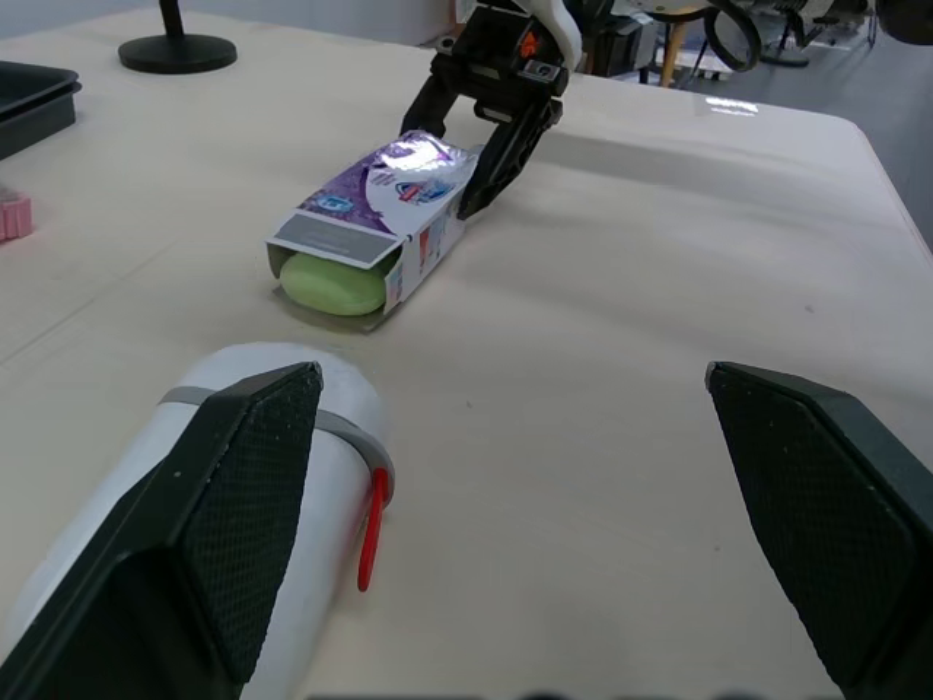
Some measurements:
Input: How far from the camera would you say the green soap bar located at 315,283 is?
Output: 23.9 cm
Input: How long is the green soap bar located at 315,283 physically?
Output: 4.6 cm
